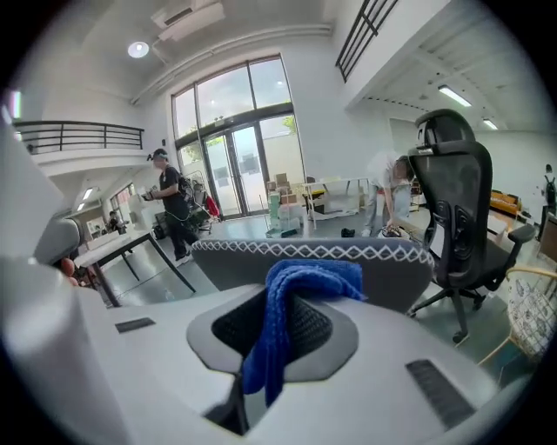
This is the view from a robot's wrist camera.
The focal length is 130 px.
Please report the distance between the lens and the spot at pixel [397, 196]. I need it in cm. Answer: The z-distance from the camera to the spot at pixel [397, 196] is 235 cm.
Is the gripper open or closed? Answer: Closed on the blue item
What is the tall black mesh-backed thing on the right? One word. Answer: Chair
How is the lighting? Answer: Bright, with daylight and ceiling lights
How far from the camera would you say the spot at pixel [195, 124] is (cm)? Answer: The camera sees the spot at pixel [195, 124] at a depth of 284 cm.
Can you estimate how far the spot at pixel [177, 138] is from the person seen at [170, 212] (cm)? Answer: distance from the person seen at [170, 212] to the spot at pixel [177, 138] is roughly 307 cm
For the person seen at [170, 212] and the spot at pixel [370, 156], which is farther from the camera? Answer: Seen from the camera, of the person seen at [170, 212] and the spot at pixel [370, 156] the further one is the spot at pixel [370, 156].
